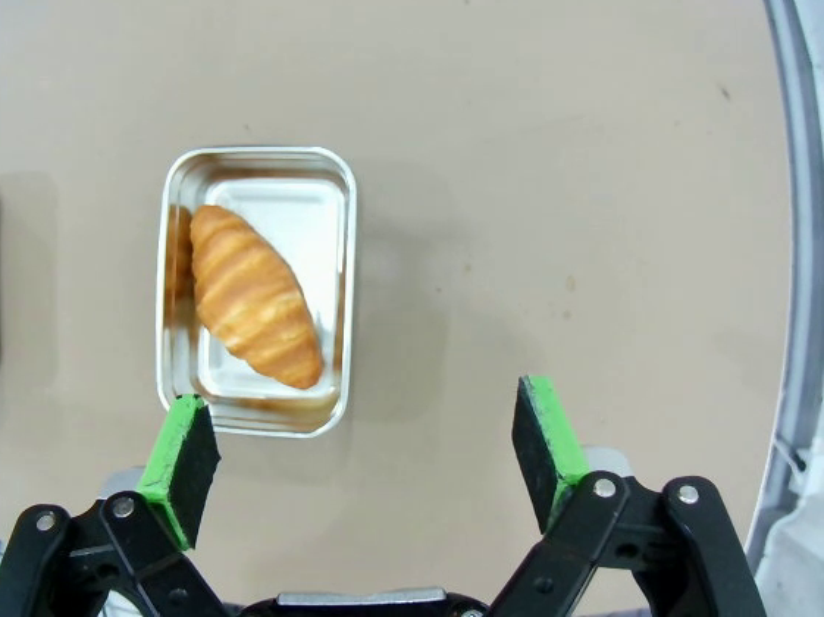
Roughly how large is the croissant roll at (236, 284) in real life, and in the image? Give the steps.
Real size: about 13.5 cm
Edge pixels: (191, 234), (319, 377)
Size in pixels = sqrt((319 - 191)^2 + (377 - 234)^2) = 192 px
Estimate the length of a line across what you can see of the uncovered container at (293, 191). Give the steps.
Real size: about 19.8 cm
Edge pixels: (249, 431), (260, 147)
Size in pixels = sqrt((260 - 249)^2 + (431 - 147)^2) = 284 px
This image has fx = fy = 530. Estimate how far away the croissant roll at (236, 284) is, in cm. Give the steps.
Distance from the camera = focal length * real size / size in pixels = 530 * 13.5 / 192 = 37.3 cm
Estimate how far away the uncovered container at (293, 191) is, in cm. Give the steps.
Distance from the camera = focal length * real size / size in pixels = 530 * 19.8 / 284 = 37.0 cm
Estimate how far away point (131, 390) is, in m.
0.395
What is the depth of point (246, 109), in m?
0.388
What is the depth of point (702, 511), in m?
0.075
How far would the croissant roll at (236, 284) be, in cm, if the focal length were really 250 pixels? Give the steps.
Distance from the camera = focal length * real size / size in pixels = 250 * 13.5 / 192 = 17.6 cm
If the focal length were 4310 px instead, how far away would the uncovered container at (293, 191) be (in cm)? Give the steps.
Distance from the camera = focal length * real size / size in pixels = 4310 * 19.8 / 284 = 300.5 cm
